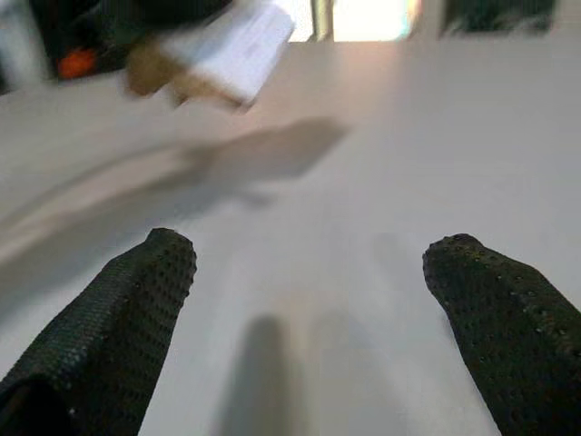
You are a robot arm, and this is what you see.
From the viewpoint of this photo, point 333,305 is 14.5 cm away.
In this image, point 213,150 is behind point 170,214 by roughly 7.8 cm.
The distance between the camera and point 431,250 comes out to 10.2 cm.
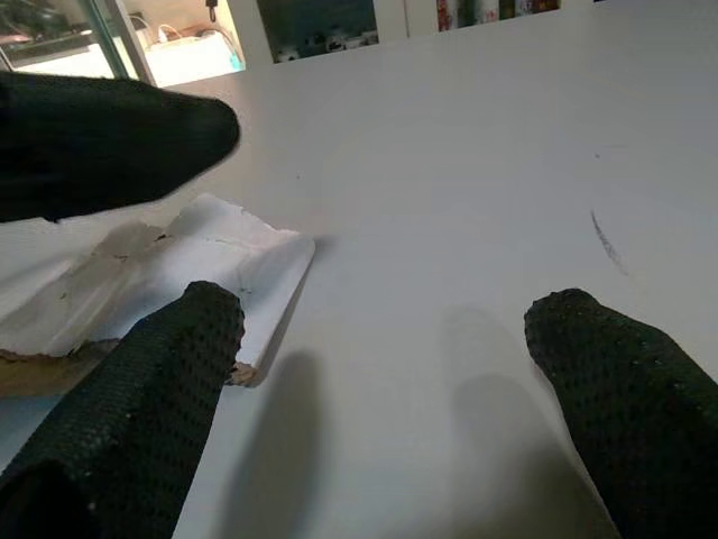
From the viewpoint of this photo, point 456,391 is 11.5 cm away.
The distance between the camera and the scrap at 168,275 comes out to 17.1 cm.
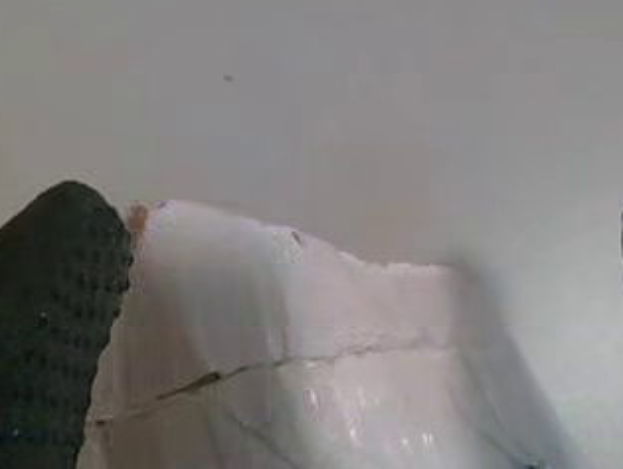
From the viewpoint of this photo, the scrap at 323,466 is 12.4 cm away.
The distance between the camera and point 279,325 comes out to 13.8 cm.
